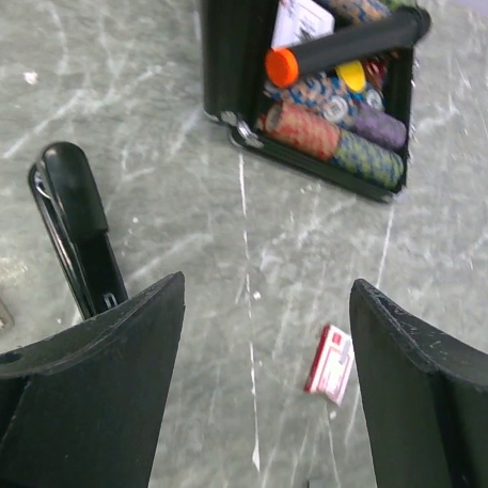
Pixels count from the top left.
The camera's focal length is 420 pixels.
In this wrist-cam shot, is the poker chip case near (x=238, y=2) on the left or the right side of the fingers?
left
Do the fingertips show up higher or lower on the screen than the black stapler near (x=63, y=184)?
lower
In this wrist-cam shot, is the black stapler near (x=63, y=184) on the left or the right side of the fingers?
left
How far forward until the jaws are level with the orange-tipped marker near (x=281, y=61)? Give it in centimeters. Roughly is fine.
approximately 27 centimeters
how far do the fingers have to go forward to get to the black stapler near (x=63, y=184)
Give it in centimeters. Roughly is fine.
approximately 11 centimeters
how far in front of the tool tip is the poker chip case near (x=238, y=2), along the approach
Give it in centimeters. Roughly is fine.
approximately 17 centimeters
